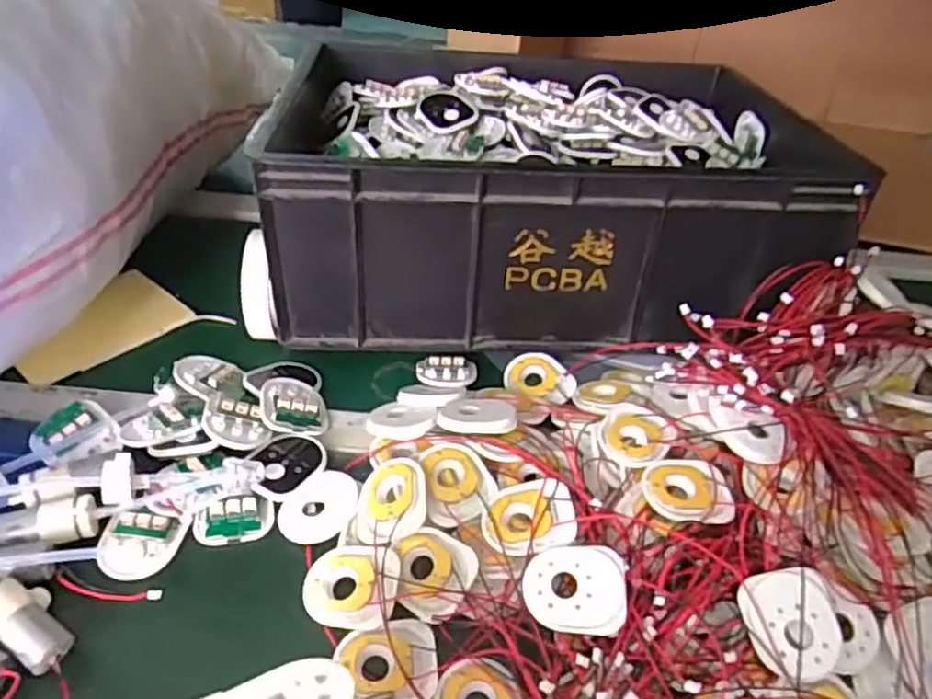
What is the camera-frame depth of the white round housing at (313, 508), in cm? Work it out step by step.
Opposite edges: (286, 539), (354, 479)
Real span across the line of sight ~ 6.0 cm
Span in pixels = sqrt((354 - 286)**2 + (539 - 479)**2) = 91 px
Focal length ~ 680 px
Distance = focal length * real span / span in pixels = 680 * 6.0 / 91 = 44.8 cm
